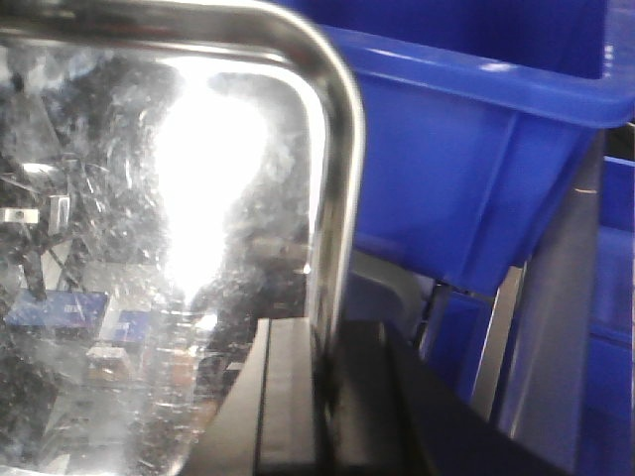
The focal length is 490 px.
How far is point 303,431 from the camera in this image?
0.267 feet

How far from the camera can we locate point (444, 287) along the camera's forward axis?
1.211 feet

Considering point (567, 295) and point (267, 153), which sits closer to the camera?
point (267, 153)

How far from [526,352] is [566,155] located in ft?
0.38

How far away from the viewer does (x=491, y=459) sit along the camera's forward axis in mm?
66

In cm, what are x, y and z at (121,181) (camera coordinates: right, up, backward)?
(-5.8, 1.2, -15.1)

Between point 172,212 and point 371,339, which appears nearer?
point 371,339

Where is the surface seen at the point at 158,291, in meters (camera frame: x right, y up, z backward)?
(-0.049, -0.021, -0.155)

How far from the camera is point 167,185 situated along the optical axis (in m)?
0.15

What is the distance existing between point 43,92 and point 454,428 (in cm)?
14.8

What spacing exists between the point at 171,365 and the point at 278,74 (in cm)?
9.4

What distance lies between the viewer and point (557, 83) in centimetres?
22.0

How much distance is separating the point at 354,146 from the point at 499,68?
13.2cm

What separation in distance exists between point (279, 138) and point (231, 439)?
0.09m

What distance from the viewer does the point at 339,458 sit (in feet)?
0.25

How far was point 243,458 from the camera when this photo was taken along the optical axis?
7.5 centimetres

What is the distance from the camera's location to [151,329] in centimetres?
15.6

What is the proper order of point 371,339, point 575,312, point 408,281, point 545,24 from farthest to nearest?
point 545,24
point 408,281
point 575,312
point 371,339

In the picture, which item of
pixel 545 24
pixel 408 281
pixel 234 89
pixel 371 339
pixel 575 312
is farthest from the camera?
pixel 545 24

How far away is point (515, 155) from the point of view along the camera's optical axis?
0.861 feet

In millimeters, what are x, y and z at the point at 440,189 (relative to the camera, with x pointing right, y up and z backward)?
(75, 19, -302)

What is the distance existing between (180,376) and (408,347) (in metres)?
0.08

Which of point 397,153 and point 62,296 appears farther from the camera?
point 397,153
